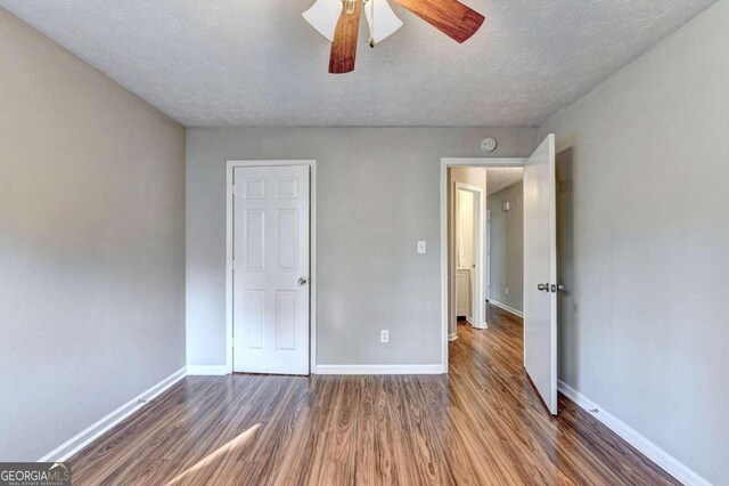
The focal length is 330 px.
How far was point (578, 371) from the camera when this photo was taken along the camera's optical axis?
8.34ft

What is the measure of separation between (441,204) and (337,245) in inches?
41.9

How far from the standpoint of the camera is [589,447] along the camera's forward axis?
1973 mm

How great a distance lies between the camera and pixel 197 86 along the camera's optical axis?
7.61 ft

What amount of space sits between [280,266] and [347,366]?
114 cm

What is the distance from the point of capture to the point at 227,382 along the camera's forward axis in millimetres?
2920

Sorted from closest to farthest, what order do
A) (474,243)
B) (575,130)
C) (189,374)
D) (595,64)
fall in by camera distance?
(595,64)
(575,130)
(189,374)
(474,243)

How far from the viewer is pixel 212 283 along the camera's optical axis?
313 centimetres

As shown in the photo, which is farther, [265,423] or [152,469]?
[265,423]

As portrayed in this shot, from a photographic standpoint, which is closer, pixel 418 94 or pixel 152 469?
pixel 152 469

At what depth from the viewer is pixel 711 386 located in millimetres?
1568

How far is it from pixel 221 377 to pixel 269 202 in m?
1.70

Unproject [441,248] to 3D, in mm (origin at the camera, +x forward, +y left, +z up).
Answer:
(3115, -734, -49)

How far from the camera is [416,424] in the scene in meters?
2.20

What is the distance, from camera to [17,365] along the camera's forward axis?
162 cm

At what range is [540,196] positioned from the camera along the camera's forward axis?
101 inches

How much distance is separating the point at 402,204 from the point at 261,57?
66.7 inches

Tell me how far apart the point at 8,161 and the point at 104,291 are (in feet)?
3.01

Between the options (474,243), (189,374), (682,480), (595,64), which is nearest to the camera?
(682,480)

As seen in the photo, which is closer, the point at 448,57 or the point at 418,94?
the point at 448,57

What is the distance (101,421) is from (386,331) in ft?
7.14

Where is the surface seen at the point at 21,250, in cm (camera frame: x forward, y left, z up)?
(164, 173, -4)

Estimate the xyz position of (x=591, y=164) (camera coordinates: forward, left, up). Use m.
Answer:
(2.39, -1.66, 0.57)
